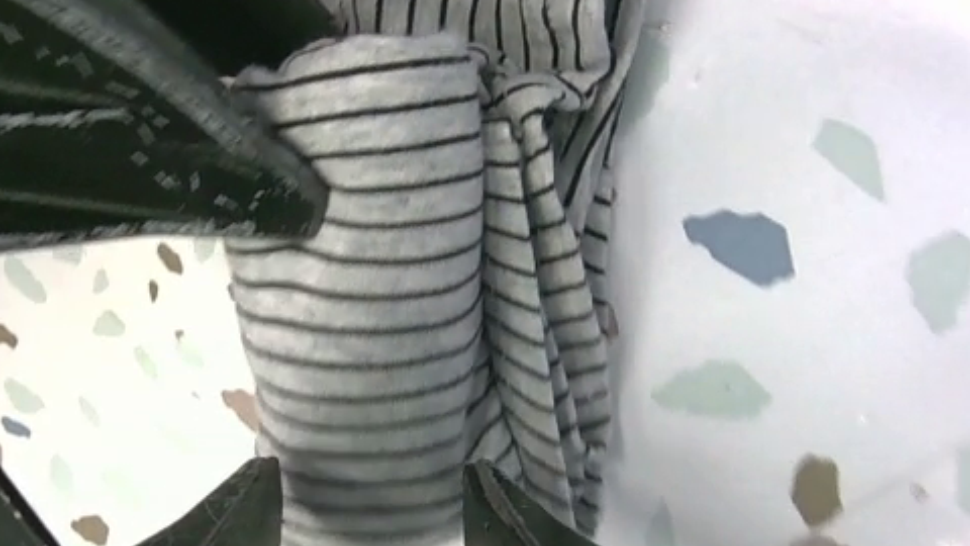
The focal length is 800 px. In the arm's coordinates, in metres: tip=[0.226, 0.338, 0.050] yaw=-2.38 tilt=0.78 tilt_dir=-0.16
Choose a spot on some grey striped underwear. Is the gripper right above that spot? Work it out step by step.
Grey striped underwear: at (425, 336)
Where the gripper would land: (368, 474)
Offset right in the picture ≈ 0.010 m
Offset up in the picture ≈ 0.026 m
Picture right, in the arm's axes = (cos(yaw), sin(yaw)) = (cos(-2.38), sin(-2.38)) = (-0.724, -0.690)
Picture up, in the arm's axes = (-sin(yaw), cos(yaw)) = (0.690, -0.724)
Move = offset right * picture right + offset up * picture up = 0.010 * (-0.724, -0.690) + 0.026 * (0.690, -0.724) = (0.011, -0.026) m
Goal = tip + move = (0.226, 0.338) + (0.011, -0.026) = (0.237, 0.312) m
Length of the move = sqrt(0.011^2 + (-0.026)^2) = 0.028 m
Lined up (within 0.02 m)? 0.028 >= 0.02, so no
